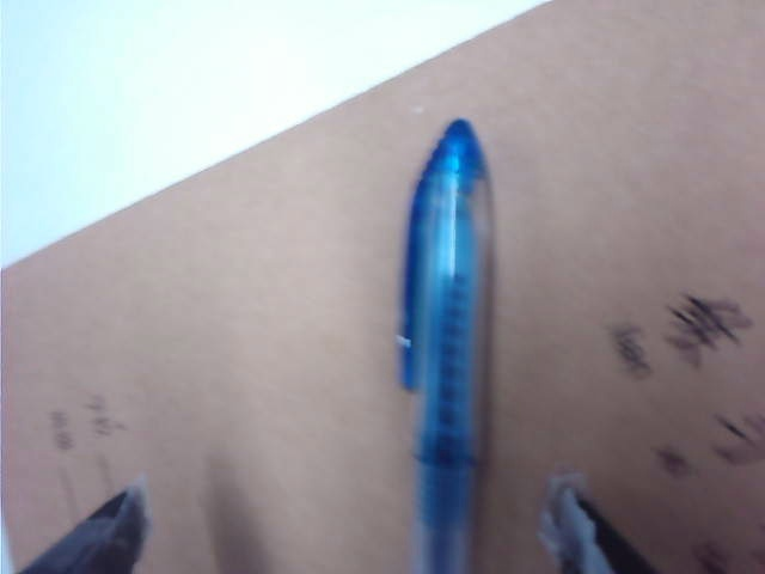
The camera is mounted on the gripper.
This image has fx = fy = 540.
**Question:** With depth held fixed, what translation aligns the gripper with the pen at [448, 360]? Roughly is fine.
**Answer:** Aligning the claw with the pen at [448, 360] in the end effector's frame takes 2 cm right and 1 cm up.

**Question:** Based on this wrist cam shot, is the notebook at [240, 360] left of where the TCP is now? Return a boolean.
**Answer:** True

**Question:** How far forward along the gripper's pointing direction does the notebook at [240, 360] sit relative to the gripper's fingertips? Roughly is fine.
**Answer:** The forward offset of the notebook at [240, 360] from the gripper's fingertips along the tool axis is 4 cm.

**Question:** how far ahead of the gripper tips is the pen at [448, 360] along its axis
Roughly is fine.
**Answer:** For the fingertips to be even with the pen at [448, 360], the arm must advance 3 cm.

